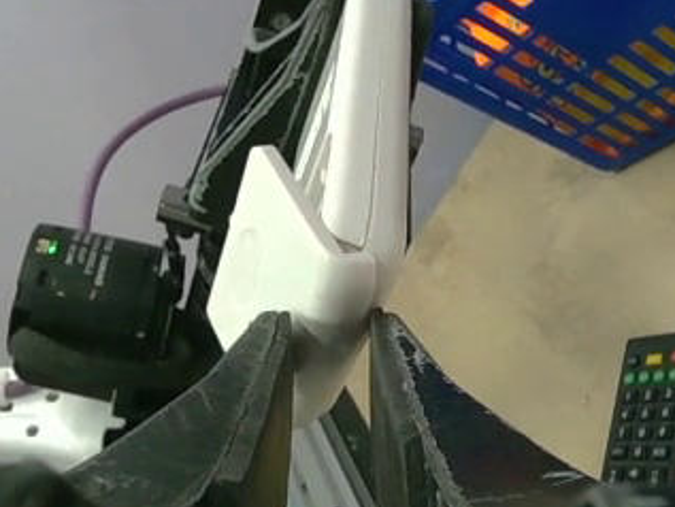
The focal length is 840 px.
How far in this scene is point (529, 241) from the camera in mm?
626

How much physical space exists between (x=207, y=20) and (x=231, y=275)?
53.4 centimetres

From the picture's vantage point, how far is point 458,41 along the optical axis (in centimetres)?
48.2

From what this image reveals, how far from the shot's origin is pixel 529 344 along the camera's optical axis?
578mm

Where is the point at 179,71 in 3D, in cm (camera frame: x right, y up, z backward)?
(-13.0, 15.0, -68.6)

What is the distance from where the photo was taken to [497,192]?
689 millimetres

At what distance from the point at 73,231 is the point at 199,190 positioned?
0.10 meters

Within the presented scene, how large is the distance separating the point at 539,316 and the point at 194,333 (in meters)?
0.31

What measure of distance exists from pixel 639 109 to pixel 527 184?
0.499ft

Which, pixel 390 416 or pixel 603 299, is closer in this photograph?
pixel 390 416

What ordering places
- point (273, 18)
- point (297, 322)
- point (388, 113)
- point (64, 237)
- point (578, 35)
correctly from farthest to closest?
point (578, 35)
point (273, 18)
point (64, 237)
point (388, 113)
point (297, 322)

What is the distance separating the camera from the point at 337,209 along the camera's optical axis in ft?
0.47

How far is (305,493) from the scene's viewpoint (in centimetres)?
72.8

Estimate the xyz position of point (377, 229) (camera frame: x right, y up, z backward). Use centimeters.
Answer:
(0.7, 0.4, -14.3)

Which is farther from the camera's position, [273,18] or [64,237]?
[273,18]

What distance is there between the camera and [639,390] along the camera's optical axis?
46.2 cm

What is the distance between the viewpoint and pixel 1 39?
0.64 m

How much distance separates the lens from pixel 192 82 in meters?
0.69

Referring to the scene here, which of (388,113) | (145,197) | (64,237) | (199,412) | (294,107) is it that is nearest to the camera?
(199,412)

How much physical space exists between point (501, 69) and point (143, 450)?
449 mm

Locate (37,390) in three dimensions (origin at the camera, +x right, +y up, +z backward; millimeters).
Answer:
(-138, -63, -386)

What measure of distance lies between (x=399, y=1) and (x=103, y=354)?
0.633 feet

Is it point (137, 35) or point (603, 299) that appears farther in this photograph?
point (137, 35)
